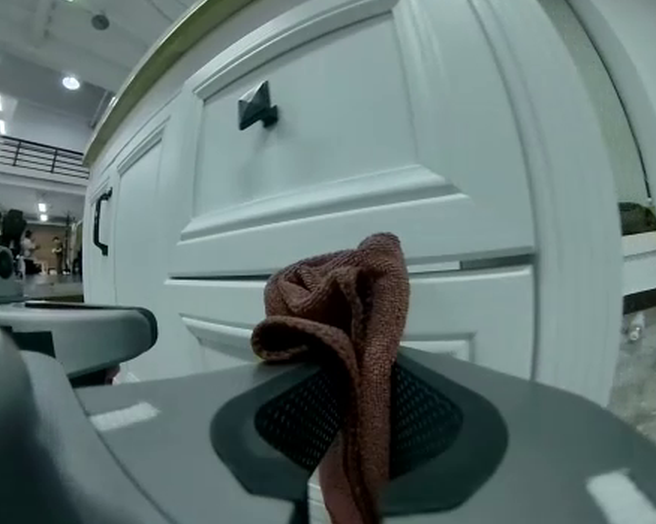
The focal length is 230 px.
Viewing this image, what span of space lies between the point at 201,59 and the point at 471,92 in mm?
316

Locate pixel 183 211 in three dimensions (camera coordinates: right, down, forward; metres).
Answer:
(-0.137, -0.043, 0.198)

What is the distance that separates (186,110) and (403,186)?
251 mm

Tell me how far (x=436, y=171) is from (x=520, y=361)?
104 millimetres

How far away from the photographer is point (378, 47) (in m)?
0.10

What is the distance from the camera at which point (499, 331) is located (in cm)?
8.6

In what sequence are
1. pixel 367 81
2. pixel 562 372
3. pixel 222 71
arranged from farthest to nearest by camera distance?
pixel 222 71
pixel 367 81
pixel 562 372

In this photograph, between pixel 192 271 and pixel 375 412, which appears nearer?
pixel 375 412

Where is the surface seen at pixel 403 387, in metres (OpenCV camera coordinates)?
(0.030, 0.053, 0.086)

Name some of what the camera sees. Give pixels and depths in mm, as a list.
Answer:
- cloth (342, 324): 99 mm

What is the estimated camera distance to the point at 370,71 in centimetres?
10.9

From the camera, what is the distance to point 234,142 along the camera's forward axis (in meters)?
0.17

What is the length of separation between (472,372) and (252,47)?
27.2 centimetres

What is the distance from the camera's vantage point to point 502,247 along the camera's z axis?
0.08 meters

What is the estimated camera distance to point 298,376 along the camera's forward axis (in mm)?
80

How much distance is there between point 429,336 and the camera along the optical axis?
0.10 metres

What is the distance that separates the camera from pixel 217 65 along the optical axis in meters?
0.17

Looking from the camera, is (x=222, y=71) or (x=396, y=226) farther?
(x=222, y=71)
